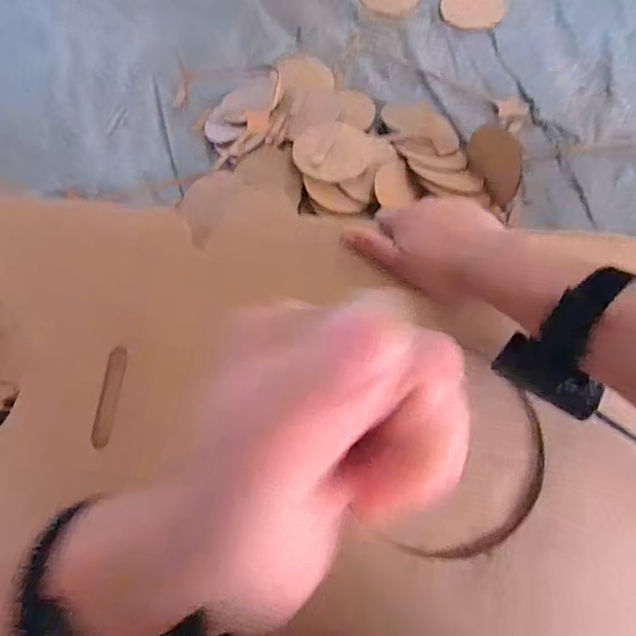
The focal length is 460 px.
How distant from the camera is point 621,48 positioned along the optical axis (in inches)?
45.06

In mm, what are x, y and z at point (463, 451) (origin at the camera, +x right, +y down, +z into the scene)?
(116, 106, 387)

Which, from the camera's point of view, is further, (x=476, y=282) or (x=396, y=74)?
(x=396, y=74)

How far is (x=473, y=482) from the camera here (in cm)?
38.0

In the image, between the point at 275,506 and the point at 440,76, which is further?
the point at 440,76

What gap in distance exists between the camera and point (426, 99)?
1.115 m

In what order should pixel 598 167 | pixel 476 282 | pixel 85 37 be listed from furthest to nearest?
1. pixel 85 37
2. pixel 598 167
3. pixel 476 282

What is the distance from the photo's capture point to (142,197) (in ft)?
3.392

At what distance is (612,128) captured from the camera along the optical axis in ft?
3.563

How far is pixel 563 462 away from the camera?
0.363 meters

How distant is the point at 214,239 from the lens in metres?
1.100

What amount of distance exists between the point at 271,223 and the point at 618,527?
896 mm

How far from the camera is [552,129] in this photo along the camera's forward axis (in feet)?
3.544

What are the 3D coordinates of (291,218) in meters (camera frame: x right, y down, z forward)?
(-0.065, -0.241, 1.094)

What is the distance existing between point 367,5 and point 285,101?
0.463 metres

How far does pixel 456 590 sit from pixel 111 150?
44.66 inches

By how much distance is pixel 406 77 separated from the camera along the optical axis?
1.144 metres

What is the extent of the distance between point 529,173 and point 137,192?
35.79 inches

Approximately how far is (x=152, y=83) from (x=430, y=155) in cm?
73.7

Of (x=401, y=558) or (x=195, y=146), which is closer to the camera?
(x=401, y=558)

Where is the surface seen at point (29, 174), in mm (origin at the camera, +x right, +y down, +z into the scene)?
(-700, -349, 1070)

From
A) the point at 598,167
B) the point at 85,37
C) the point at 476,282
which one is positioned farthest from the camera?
the point at 85,37

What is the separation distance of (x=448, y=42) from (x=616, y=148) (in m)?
0.487
